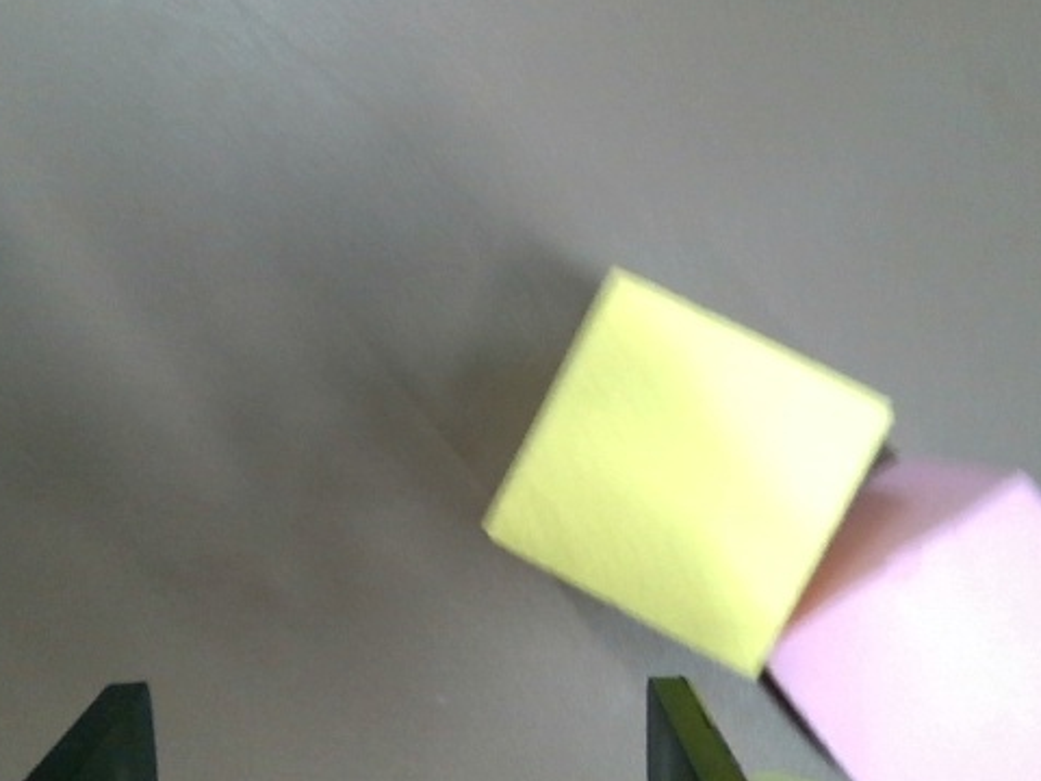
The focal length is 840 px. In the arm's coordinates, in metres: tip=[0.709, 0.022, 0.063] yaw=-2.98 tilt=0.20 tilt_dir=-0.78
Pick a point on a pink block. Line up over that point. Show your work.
Pink block: at (961, 654)
Where the gripper would land: (446, 613)
Gap right in the picture ≈ 0.107 m
Gap up in the picture ≈ 0.007 m (as if seen from straight overhead; perspective puts the point's pixel below the landing spot)
Picture right, in the arm's axes = (cos(yaw), sin(yaw)) = (cos(-2.98), sin(-2.98)) = (-0.987, -0.161)
Picture up, in the arm's axes = (-sin(yaw), cos(yaw)) = (0.161, -0.987)
Move = gap right × picture right + gap up × picture up = 0.107 × (-0.987, -0.161) + 0.007 × (0.161, -0.987) = (-0.104, -0.024) m
Target = tip + move = (0.709, 0.022) + (-0.104, -0.024) = (0.605, -0.002) m
Length of the move = √((-0.104)² + (-0.024)²) = 0.107 m
Lined up already (within 0.02 m)? 0.107 ≥ 0.02, so no
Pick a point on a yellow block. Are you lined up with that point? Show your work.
Yellow block: at (686, 474)
Where the gripper would land: (446, 613)
Gap right in the picture ≈ 0.056 m
Gap up in the picture ≈ 0.041 m
Picture right, in the arm's axes = (cos(yaw), sin(yaw)) = (cos(-2.98), sin(-2.98)) = (-0.987, -0.161)
Picture up, in the arm's axes = (-sin(yaw), cos(yaw)) = (0.161, -0.987)
Move = gap right × picture right + gap up × picture up = 0.056 × (-0.987, -0.161) + 0.041 × (0.161, -0.987) = (-0.049, -0.049) m
Target = tip + move = (0.709, 0.022) + (-0.049, -0.049) = (0.660, -0.027) m
Length of the move = √((-0.049)² + (-0.049)²) = 0.069 m
Lined up (within 0.02 m)? 0.069 ≥ 0.02, so no
